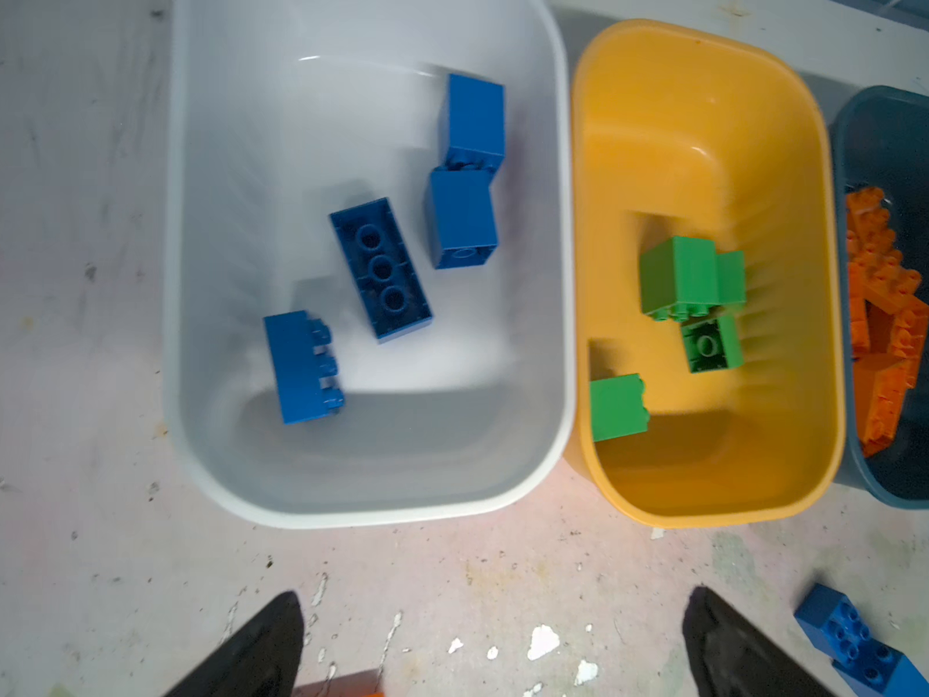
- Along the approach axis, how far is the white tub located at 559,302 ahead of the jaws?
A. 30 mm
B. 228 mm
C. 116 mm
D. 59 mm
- C.
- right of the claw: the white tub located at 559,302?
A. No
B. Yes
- B.
